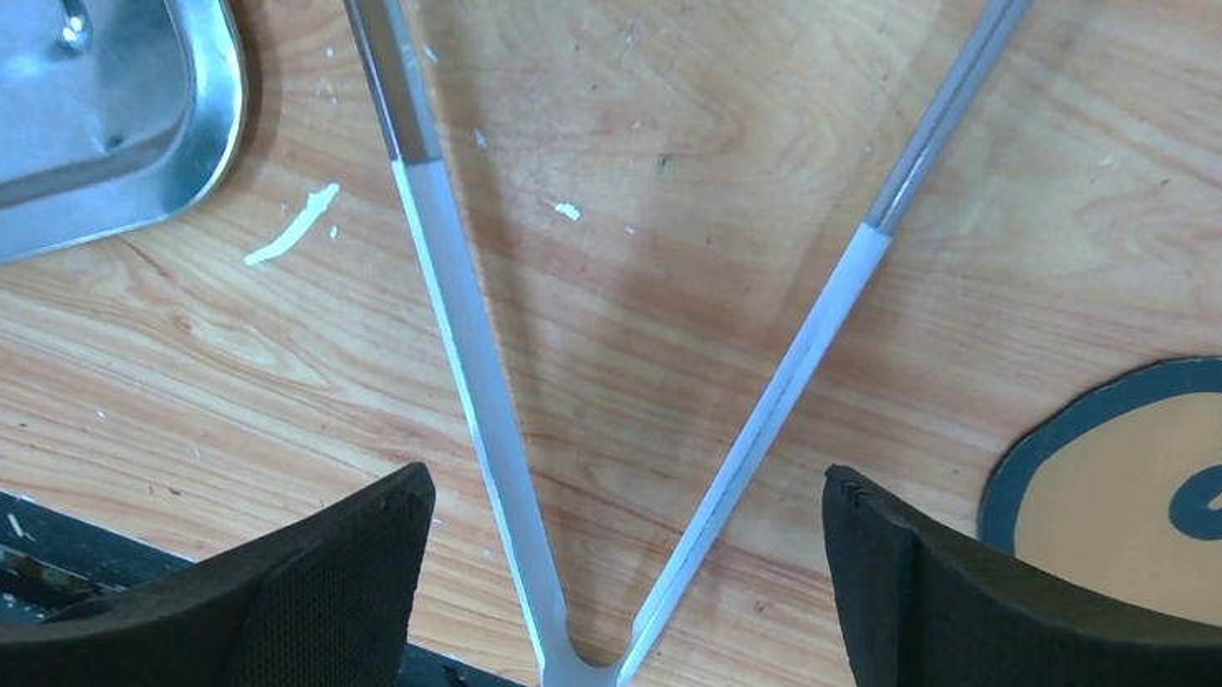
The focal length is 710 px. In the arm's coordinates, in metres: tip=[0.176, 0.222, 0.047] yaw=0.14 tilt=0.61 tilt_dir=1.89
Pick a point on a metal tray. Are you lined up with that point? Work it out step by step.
Metal tray: at (100, 78)
Going straight down, the gripper lands at: (651, 432)
Gap right in the picture ~ -0.135 m
Gap up in the picture ~ 0.087 m
Picture right, in the arm's axes = (cos(yaw), sin(yaw)) = (cos(0.14), sin(0.14)) = (0.990, 0.140)
Picture up, in the arm's axes = (-sin(yaw), cos(yaw)) = (-0.140, 0.990)
Move = gap right * picture right + gap up * picture up = -0.135 * (0.990, 0.140) + 0.087 * (-0.140, 0.990) = (-0.146, 0.067) m
Goal = tip + move = (0.176, 0.222) + (-0.146, 0.067) = (0.030, 0.289) m
Length of the move = sqrt((-0.146)**2 + 0.067**2) = 0.161 m
Lined up (within 0.02 m)? 0.161 >= 0.02, so no
